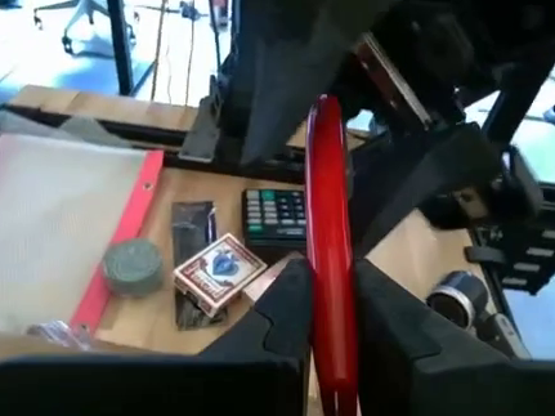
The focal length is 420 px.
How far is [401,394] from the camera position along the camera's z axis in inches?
2.54

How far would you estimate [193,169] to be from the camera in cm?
64.5

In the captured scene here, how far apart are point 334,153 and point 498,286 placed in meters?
0.523

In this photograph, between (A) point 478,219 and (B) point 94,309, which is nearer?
(A) point 478,219

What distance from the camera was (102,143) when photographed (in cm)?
62.9

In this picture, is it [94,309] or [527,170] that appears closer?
[527,170]

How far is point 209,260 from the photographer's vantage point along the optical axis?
0.501 m

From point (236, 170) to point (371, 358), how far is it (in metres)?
0.576

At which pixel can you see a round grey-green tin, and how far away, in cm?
(135, 267), 46.7 cm

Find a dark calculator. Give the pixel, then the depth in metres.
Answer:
[276, 215], 0.561 metres

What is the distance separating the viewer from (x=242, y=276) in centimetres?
49.4

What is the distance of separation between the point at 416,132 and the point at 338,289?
11.3 cm

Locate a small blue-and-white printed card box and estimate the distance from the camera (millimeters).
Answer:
(218, 269), 494 millimeters

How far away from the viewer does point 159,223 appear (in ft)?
1.832

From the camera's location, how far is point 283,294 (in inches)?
3.19

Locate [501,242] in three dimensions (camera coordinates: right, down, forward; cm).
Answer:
(37.2, 5.8, 67.9)

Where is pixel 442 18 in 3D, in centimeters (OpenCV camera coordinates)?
(6.6, -7.6, 16.3)

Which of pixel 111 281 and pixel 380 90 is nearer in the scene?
pixel 380 90

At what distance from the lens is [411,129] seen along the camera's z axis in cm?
18.4
